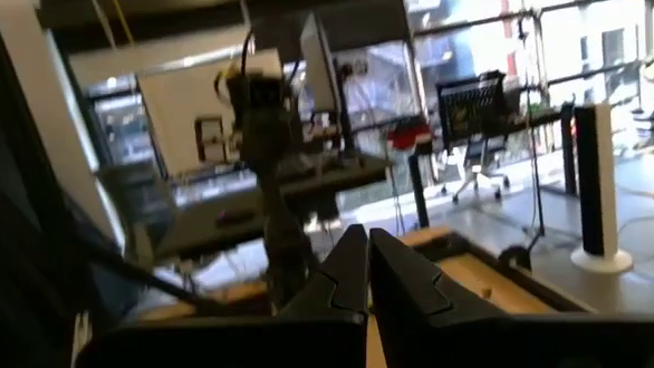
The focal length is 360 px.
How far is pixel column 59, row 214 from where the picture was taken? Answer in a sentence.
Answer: Pixel column 59, row 214 is at a depth of 24.0 in.
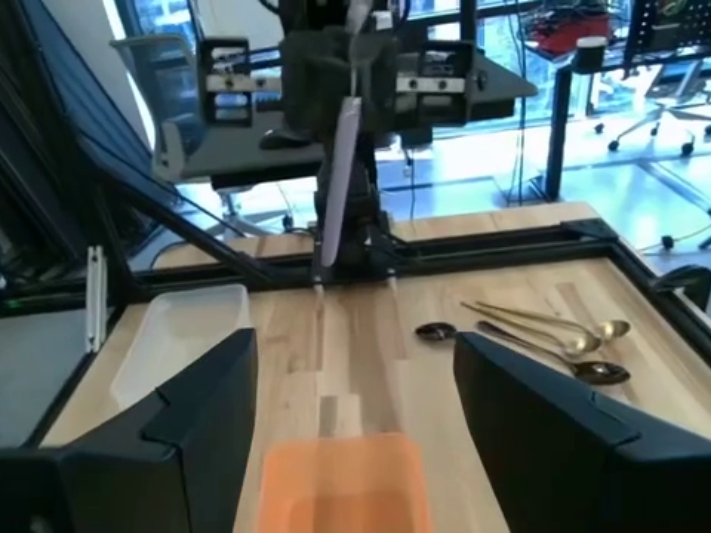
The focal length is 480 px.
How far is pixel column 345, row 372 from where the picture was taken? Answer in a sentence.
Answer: Pixel column 345, row 372 is at a depth of 22.1 in.
